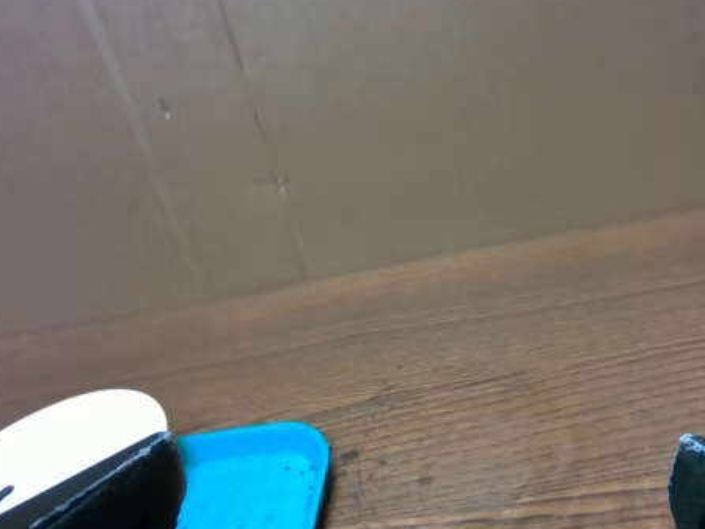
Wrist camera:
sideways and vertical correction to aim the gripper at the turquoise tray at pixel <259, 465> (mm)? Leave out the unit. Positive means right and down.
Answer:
[-118, +201]
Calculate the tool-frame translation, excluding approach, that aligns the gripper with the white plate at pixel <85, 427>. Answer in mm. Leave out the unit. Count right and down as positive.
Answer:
[-274, +210]
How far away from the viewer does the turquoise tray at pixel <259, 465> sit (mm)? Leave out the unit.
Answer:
359
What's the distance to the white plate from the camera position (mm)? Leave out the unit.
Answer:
406
